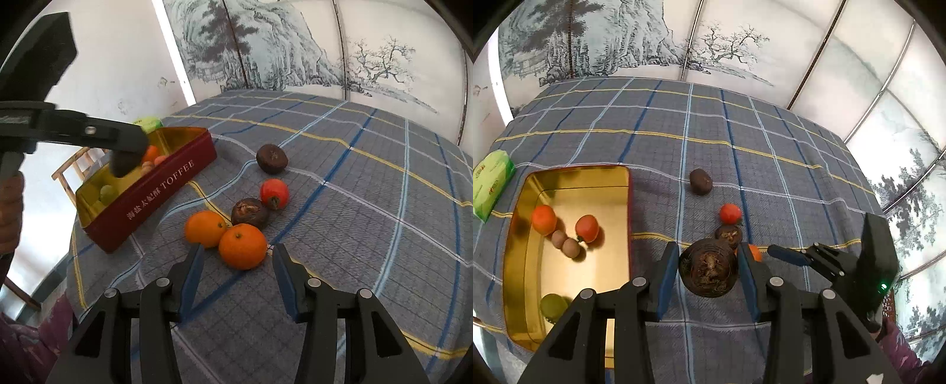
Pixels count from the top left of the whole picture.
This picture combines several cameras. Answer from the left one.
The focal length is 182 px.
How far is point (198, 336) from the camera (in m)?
0.108
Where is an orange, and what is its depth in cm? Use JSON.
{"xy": [242, 247], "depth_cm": 13.5}
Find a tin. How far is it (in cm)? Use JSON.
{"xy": [166, 182], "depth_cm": 23.1}
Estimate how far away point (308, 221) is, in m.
0.167
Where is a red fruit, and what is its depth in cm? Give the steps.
Pixel: (274, 193)
Edge pixels: (259, 195), (289, 195)
Apparent size = 289 - 259 = 30 px
Actual size ≈ 3.0 cm
Depth = focal length · actual size / apparent size = 182 · 3.0 / 30 = 18.2 cm
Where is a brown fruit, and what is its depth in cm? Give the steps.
Pixel: (250, 214)
Edge pixels: (231, 209), (269, 216)
Apparent size = √((269 - 231)² + (216 - 209)²) = 39 px
Actual size ≈ 3.7 cm
Depth = focal length · actual size / apparent size = 182 · 3.7 / 39 = 17.3 cm
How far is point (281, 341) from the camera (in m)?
0.097
